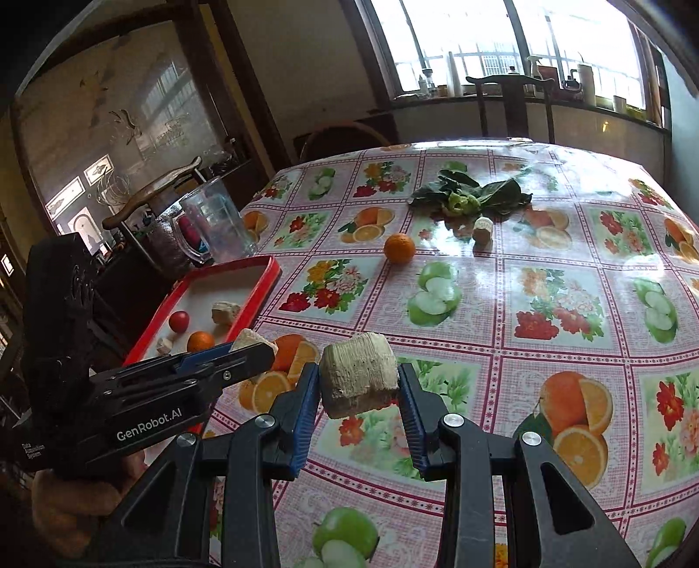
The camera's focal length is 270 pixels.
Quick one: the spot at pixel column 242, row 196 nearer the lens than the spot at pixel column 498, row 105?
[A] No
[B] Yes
A
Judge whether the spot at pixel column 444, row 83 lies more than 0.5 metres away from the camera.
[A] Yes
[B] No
A
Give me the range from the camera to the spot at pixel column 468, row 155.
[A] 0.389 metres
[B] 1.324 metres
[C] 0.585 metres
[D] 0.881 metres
A
